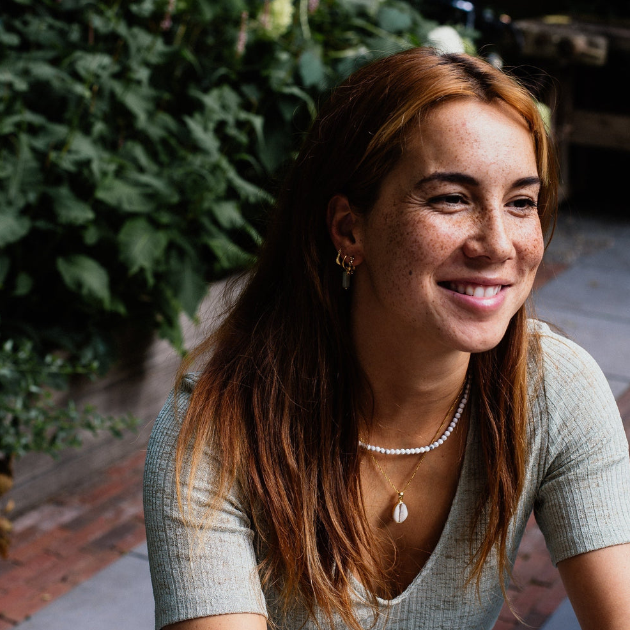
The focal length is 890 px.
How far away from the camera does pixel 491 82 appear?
155 centimetres

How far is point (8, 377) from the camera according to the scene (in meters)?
2.98

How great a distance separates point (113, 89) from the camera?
136 inches

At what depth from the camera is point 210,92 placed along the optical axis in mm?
3729

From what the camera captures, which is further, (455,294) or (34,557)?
(34,557)

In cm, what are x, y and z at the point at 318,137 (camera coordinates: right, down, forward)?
(1, -33, 166)

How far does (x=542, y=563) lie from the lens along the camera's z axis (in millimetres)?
3131

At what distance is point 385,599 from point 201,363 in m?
0.63

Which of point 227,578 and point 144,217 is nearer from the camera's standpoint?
point 227,578

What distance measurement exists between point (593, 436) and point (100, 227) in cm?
216

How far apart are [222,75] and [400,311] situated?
279 cm

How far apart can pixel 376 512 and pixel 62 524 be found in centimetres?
191

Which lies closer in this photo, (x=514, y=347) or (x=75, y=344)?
(x=514, y=347)

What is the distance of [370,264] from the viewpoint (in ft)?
5.30

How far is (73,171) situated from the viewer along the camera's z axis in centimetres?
323

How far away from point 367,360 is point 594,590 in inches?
23.2

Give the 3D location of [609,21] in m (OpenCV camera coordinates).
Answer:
(2.52, -2.51, 7.64)

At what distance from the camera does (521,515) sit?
1765 mm

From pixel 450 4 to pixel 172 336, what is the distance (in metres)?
3.66

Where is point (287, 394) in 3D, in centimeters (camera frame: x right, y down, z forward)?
(-5, 15, 168)

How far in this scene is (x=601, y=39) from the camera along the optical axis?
22.8ft
